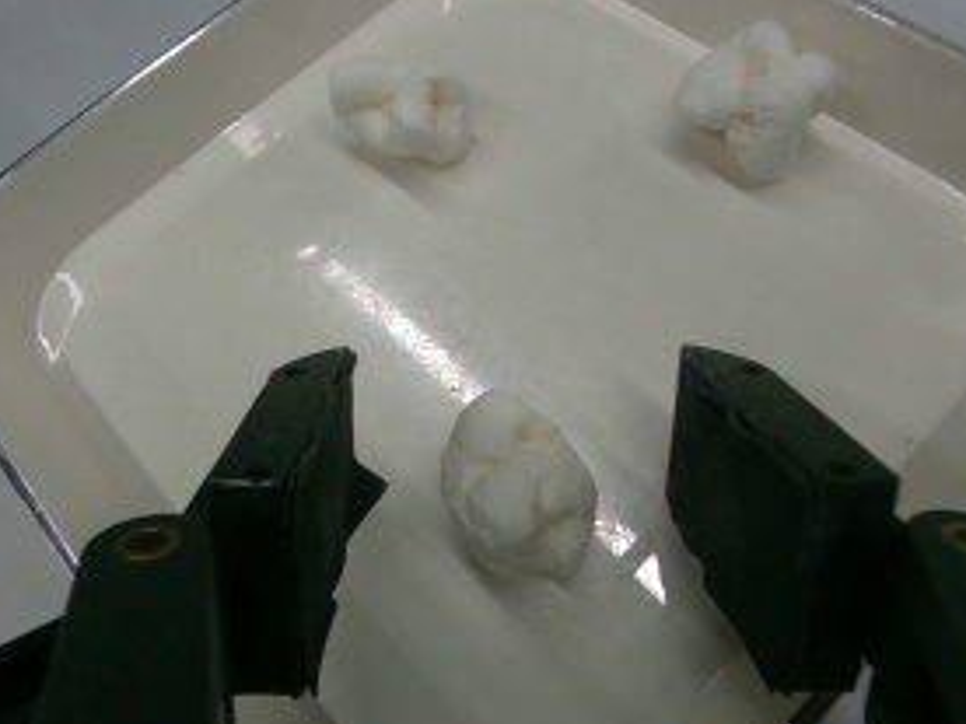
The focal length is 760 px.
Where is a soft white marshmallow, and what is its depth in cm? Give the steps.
Location: (516, 477)
Endpoints: (460, 415), (573, 571)
Apparent size = √((573 - 460)² + (571 - 415)²) = 193 px
Physical size ≈ 2.7 cm
Distance from the camera = focal length × physical size / apparent size = 760 × 2.7 / 193 = 10.6 cm
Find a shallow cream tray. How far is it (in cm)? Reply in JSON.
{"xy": [197, 243], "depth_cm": 14.7}
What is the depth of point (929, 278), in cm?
12.0
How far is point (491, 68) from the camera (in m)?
0.155
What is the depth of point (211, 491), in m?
0.067
